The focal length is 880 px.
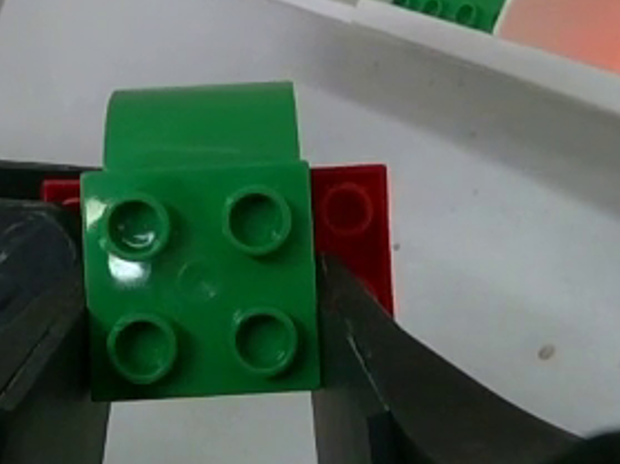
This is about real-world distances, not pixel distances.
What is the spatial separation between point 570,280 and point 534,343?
0.072 feet

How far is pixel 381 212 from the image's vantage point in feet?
0.482

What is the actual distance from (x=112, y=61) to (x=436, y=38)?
0.347 m

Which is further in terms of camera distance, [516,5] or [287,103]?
[516,5]

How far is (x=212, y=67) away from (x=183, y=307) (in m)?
0.319

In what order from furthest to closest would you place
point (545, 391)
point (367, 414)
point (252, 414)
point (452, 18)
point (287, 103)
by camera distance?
point (252, 414)
point (452, 18)
point (545, 391)
point (287, 103)
point (367, 414)

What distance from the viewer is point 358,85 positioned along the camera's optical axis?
1.148 ft

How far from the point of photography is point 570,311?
0.269 meters

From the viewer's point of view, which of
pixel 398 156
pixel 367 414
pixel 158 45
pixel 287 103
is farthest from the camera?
pixel 158 45

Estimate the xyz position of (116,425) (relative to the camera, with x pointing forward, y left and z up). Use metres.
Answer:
(0.433, 0.095, -0.094)

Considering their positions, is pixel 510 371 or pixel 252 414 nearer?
pixel 510 371

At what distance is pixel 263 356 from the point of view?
0.125 meters

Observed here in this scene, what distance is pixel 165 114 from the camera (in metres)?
0.143

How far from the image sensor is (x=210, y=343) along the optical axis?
0.409ft

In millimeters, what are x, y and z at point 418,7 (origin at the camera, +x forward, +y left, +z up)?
(313, -39, 80)

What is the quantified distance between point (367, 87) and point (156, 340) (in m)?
0.238

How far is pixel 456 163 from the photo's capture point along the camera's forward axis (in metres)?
0.308

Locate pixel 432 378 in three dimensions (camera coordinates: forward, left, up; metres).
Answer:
(0.094, -0.013, -0.015)

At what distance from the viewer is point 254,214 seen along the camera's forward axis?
126 millimetres

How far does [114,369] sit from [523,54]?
106 millimetres

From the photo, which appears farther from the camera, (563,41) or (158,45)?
(158,45)

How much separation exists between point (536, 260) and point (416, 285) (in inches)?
1.88

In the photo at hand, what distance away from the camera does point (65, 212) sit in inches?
5.95
